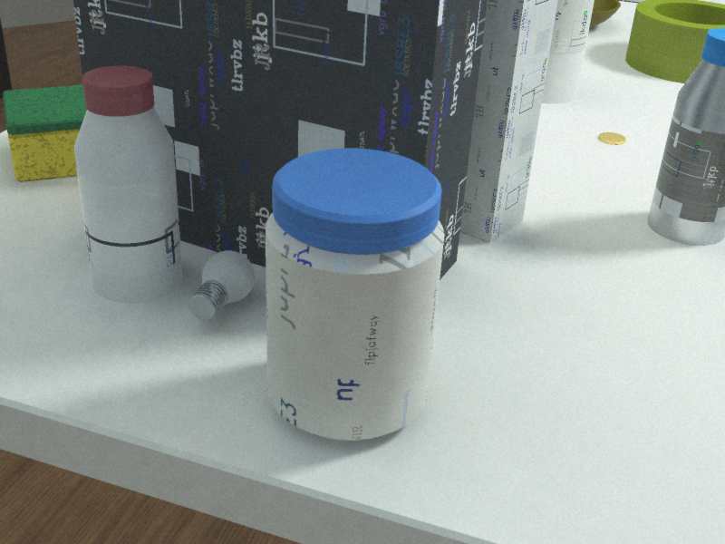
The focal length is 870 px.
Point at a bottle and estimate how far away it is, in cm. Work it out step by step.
Position in the image: (128, 188)
Endpoints: (117, 66), (135, 302)
Size in the image = sqrt((135 - 117)^2 + (302 - 66)^2) = 237 px
Physical size: about 11.0 cm
Depth = focal length * physical size / size in the image = 870 * 11.0 / 237 = 40.4 cm
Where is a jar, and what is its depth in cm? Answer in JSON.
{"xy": [352, 291], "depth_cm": 30.0}
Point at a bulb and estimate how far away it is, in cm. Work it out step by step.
Position in the image: (222, 284)
Endpoints: (202, 277), (243, 298)
Size in the image = sqrt((243 - 202)^2 + (298 - 277)^2) = 46 px
Physical size: about 2.2 cm
Depth = focal length * physical size / size in the image = 870 * 2.2 / 46 = 41.6 cm
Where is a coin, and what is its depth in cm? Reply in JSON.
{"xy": [612, 138], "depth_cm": 62.8}
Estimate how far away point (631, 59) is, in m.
0.79
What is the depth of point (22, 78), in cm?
304.4
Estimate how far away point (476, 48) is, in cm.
40.1
